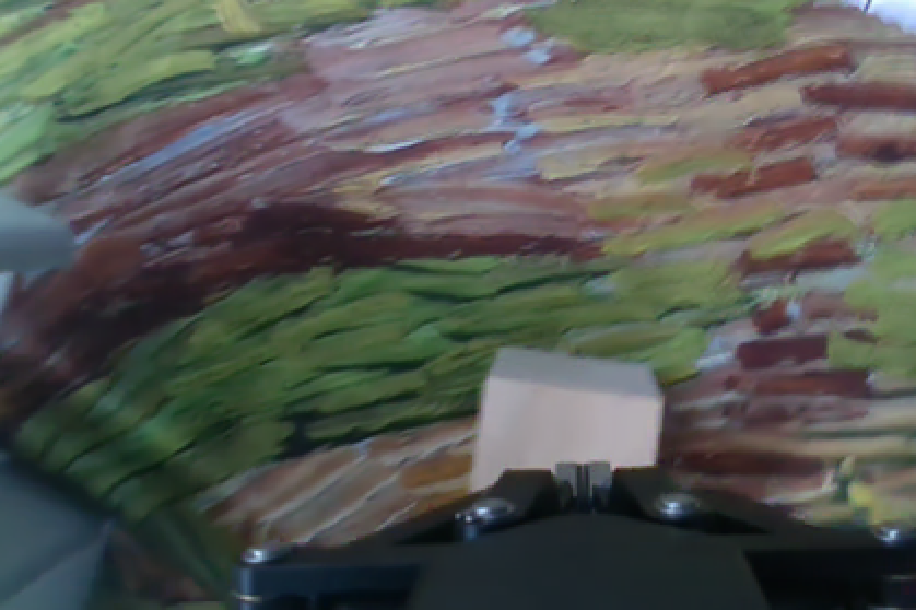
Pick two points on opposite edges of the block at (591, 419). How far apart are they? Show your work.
Real span ≈ 6.0 cm
Edge pixels: (479, 419), (661, 419)
Span in pixels = 661 - 479 = 182 px
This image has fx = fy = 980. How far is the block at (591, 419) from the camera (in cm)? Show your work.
Distance from the camera = focal length × real span / span in pixels = 980 × 6.0 / 182 = 32.3 cm
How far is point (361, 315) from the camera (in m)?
0.382
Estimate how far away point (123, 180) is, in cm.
38.1
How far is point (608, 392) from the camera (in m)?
0.330
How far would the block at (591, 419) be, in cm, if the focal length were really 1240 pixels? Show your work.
Distance from the camera = focal length × real span / span in pixels = 1240 × 6.0 / 182 = 40.9 cm
